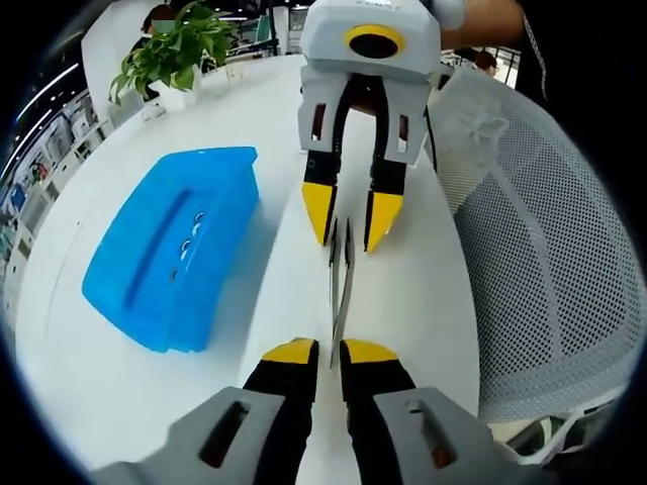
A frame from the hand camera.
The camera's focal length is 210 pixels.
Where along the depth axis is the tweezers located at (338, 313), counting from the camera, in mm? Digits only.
140
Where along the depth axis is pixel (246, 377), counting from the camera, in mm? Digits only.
112
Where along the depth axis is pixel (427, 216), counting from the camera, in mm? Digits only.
192
